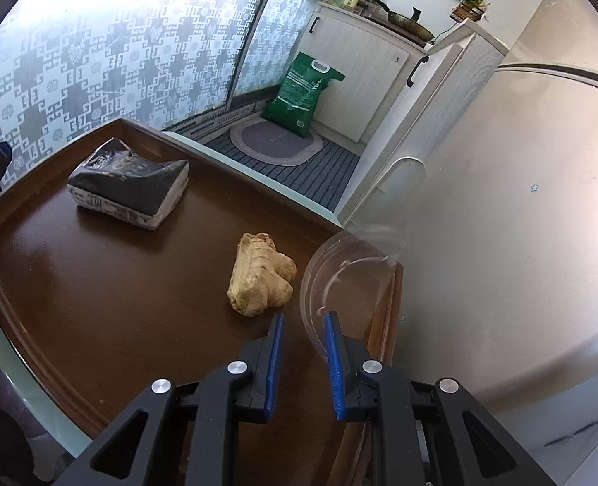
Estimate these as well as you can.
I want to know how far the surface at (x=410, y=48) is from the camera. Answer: It's about 85.5 centimeters away.
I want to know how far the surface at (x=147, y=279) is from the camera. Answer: It's about 11.5 centimeters away.
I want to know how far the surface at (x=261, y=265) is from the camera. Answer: It's about 12.4 centimeters away.
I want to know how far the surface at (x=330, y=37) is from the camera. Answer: It's about 95.8 centimeters away.
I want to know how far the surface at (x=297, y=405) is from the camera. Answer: It's about 10.4 centimeters away.
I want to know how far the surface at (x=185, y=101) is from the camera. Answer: It's about 68.6 centimeters away.
